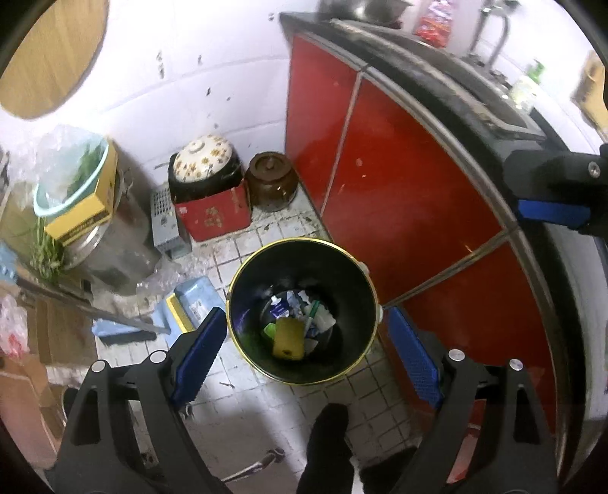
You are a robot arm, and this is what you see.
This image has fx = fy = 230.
Which one is closer up, the green marker seen at x=312, y=312 or the black trash bin seen at x=342, y=273? -> That's the black trash bin.
In the actual world, the black counter seen at x=472, y=116 is how far from the red box seen at x=211, y=200 (mm)? -> That's roughly 736mm.
How far does the sponge seen at x=290, y=338 lie from the point of view of this shot (mm)? -> The sponge seen at x=290, y=338 sits about 489mm away.
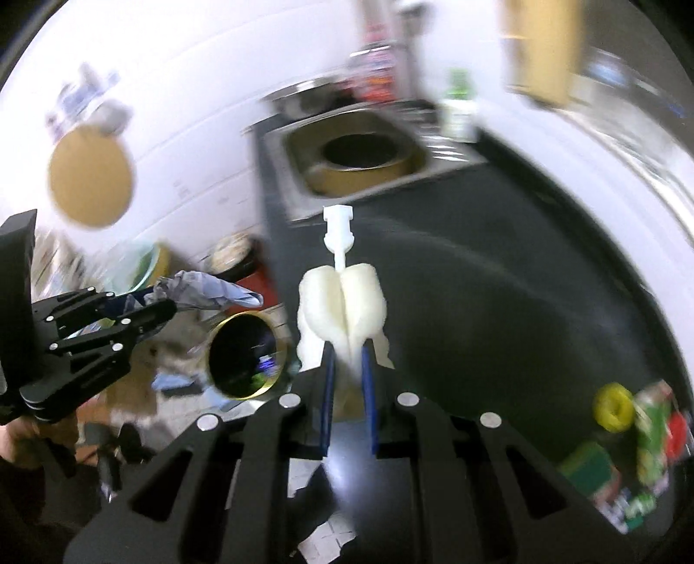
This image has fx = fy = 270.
Which one is closer up, pixel x=319, y=137 or the sink seen at x=433, y=143? -> That's the sink seen at x=433, y=143.
In the actual world, the round gold-rimmed bin seen at x=247, y=352 is how far from the wrapper seen at x=208, y=293 (mm)? -> That's roughly 692mm.
How far does the tabletop seen at x=498, y=303 lie from the point of view of this shot (mm)? -> The tabletop seen at x=498, y=303 sits about 306mm away.
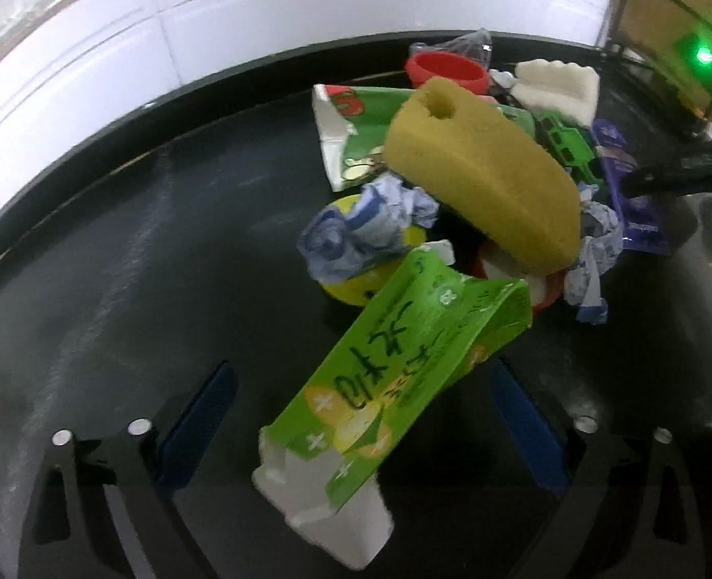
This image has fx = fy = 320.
Which one is closer up, the yellow sponge seen at x=482, y=185 or the red cap seen at x=446, y=69? -> That's the yellow sponge.
In the actual world, the yellow sponge seen at x=482, y=185 is how far from the red cap seen at x=446, y=69 (mm)? -> That's roughly 168mm.
How far does pixel x=259, y=126 lie from the point of view of this shot (mm)? -> Pixel x=259, y=126 sits about 234mm away.
